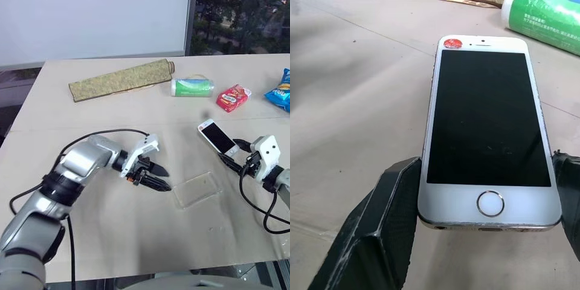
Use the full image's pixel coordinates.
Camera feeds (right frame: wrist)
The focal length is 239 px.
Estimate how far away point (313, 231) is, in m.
0.117
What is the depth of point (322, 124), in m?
0.169
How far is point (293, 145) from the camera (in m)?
0.154
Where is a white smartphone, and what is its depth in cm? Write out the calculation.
Position in the image: (487, 124)
Edge pixels: (426, 131), (547, 134)
Apparent size = sqrt((547 - 426)^2 + (134 - 131)^2) = 121 px
Actual size: about 5.5 cm
Distance from the camera = focal length * actual size / apparent size = 239 * 5.5 / 121 = 10.9 cm
